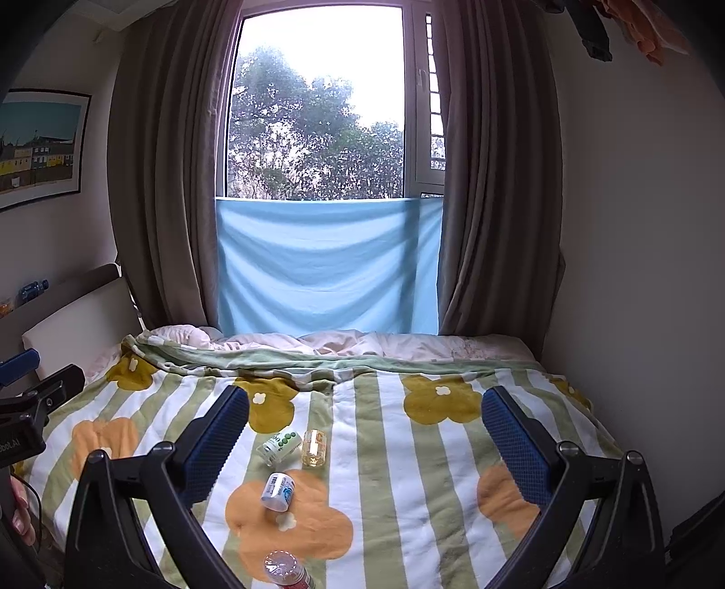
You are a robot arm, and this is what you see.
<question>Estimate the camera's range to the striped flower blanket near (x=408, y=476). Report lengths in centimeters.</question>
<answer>57 centimeters</answer>
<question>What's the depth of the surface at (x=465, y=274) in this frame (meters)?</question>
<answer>1.08 meters</answer>
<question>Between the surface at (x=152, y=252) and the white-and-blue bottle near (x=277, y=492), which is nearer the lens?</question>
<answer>the white-and-blue bottle near (x=277, y=492)</answer>
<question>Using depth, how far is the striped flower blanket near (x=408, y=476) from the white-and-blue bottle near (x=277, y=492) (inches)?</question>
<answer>12 inches</answer>
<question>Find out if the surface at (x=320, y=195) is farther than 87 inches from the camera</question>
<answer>no</answer>
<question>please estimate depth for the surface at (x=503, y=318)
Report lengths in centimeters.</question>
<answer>120 centimeters</answer>
